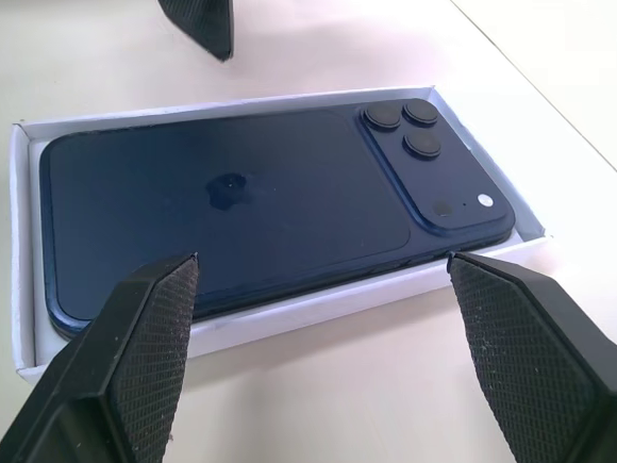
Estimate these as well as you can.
Measure the phone for me, longest side. In m, please.
0.166 m

From this vantage point, how far off is the shallow white box in m?
0.118 m

What's the distance from my viewpoint to the phone in m?
0.143 m

